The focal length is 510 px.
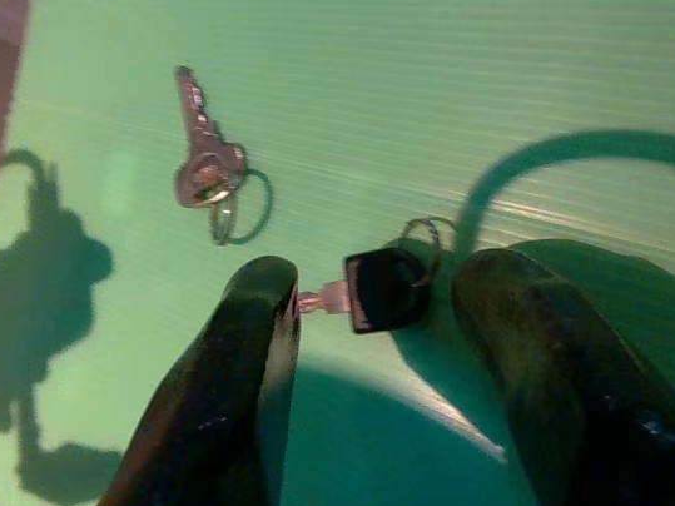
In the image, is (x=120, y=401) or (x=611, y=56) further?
(x=120, y=401)

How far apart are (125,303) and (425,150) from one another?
117 millimetres

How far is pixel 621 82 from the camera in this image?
0.094 m

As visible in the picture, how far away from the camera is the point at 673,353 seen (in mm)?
87

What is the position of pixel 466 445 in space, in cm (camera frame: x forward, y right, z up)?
(10.7, 2.7, -4.0)

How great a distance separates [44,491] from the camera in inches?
7.74

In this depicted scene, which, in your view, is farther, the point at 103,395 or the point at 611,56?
the point at 103,395

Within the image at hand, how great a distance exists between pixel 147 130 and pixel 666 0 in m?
0.151

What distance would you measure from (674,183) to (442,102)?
1.95 inches

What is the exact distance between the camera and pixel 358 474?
0.121m

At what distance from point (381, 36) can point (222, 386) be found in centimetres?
9.5

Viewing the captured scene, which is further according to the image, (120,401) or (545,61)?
(120,401)

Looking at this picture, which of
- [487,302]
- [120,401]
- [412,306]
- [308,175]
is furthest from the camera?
[120,401]

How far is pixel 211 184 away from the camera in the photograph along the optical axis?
0.495 feet

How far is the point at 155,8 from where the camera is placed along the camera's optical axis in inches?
6.87

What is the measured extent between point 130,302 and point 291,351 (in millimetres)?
101

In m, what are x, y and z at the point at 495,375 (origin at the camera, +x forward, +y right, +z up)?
(0.091, 0.028, -0.022)

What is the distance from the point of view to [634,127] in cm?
9.3

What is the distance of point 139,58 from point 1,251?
115 mm

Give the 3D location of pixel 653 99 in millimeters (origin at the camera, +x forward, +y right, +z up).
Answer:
(91, 58, 28)

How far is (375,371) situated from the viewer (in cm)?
12.2

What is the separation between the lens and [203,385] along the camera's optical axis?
0.216 ft

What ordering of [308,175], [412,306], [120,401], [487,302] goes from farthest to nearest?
[120,401] > [308,175] > [412,306] > [487,302]
